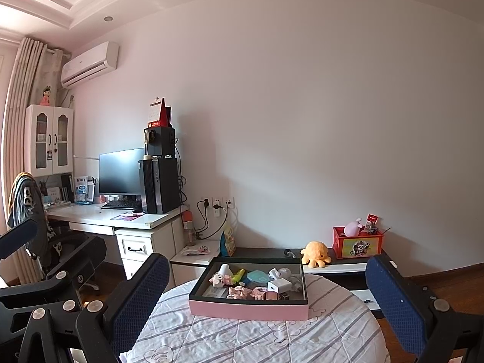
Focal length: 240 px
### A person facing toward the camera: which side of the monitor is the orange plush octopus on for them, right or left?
left

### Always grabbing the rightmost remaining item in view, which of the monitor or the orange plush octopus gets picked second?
the monitor

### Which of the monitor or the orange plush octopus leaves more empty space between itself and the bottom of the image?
the monitor

